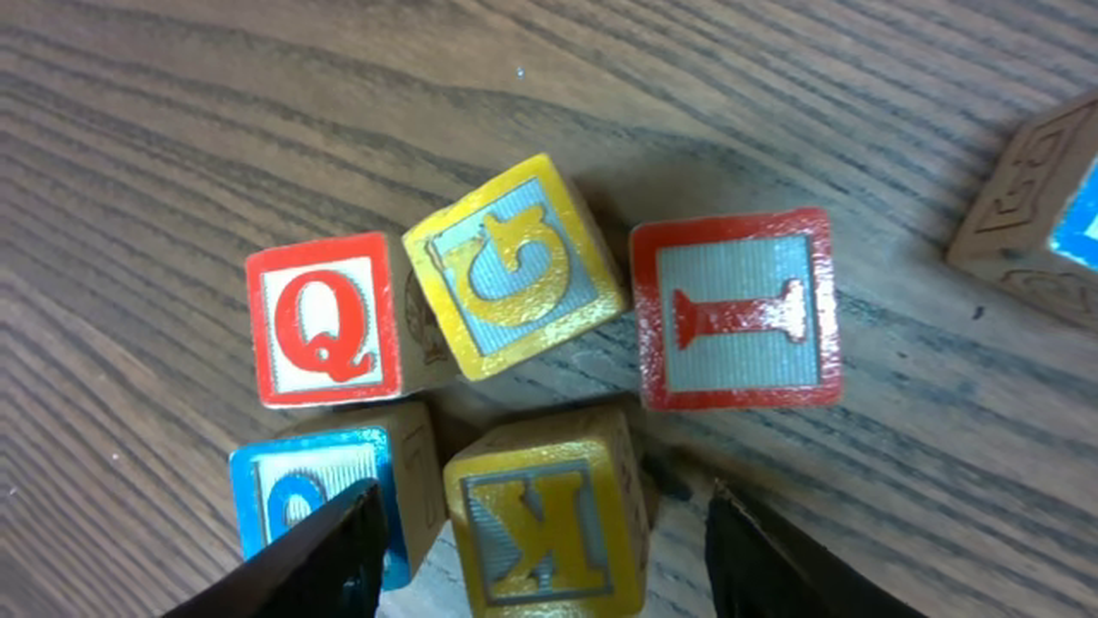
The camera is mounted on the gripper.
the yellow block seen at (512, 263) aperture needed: 3.0 cm.
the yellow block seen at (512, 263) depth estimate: 9.1 cm.
